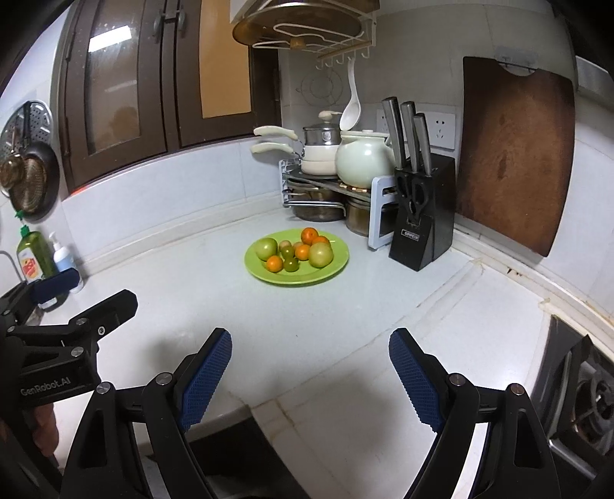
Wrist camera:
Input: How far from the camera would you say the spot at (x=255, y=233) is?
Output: I'd say 24.9in.
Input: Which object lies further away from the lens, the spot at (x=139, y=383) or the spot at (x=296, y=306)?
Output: The spot at (x=296, y=306) is farther.
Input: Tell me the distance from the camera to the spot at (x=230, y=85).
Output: Its depth is about 22.5in.
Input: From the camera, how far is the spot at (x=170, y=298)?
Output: That's 16.0in.
